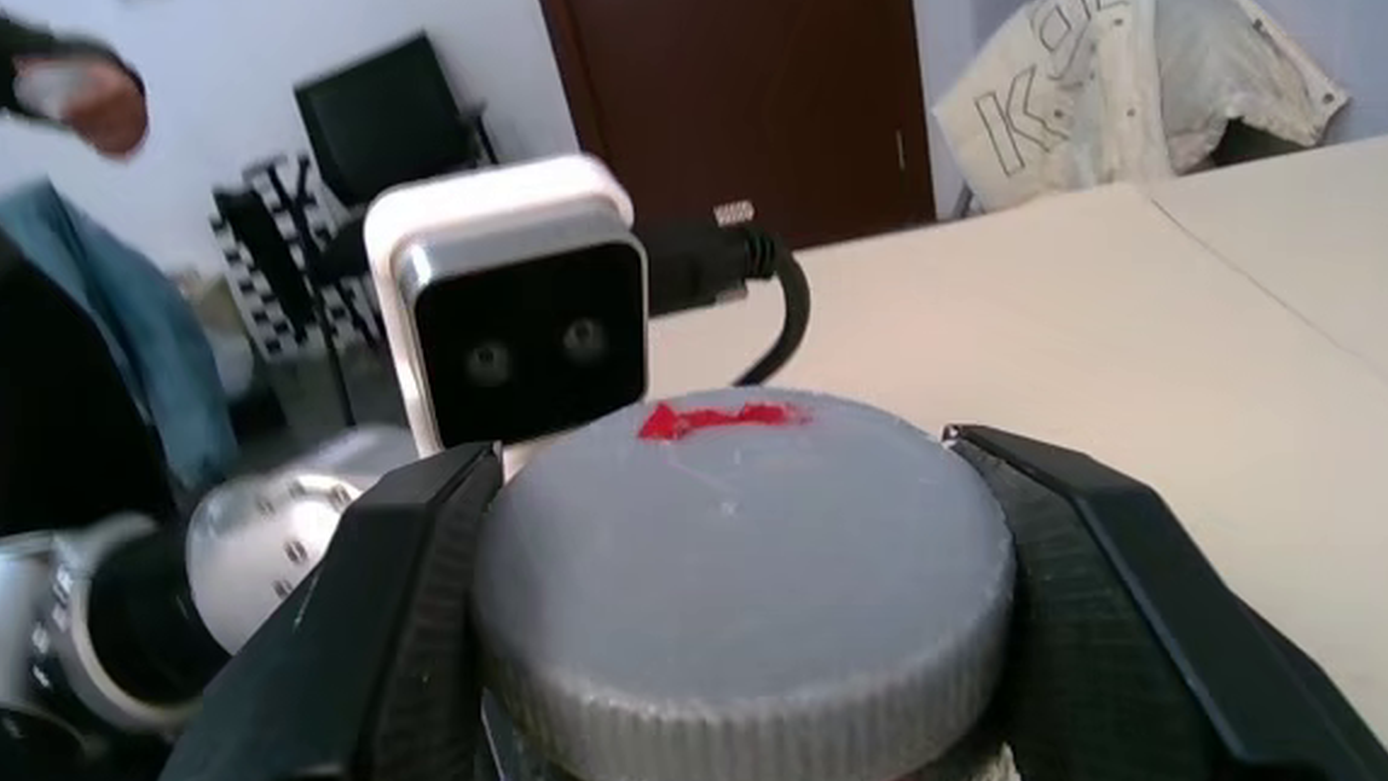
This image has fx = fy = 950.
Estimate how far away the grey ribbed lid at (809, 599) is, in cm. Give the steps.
True size ≈ 4.5 cm
Endpoints: (477, 599), (1009, 599)
Size in pixels = 1009 − 477 = 532 px
Distance from the camera = focal length × true size / size in pixels = 950 × 4.5 / 532 = 8.0 cm
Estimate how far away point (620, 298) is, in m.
0.173
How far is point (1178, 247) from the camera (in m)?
0.558
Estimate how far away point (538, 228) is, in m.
0.160
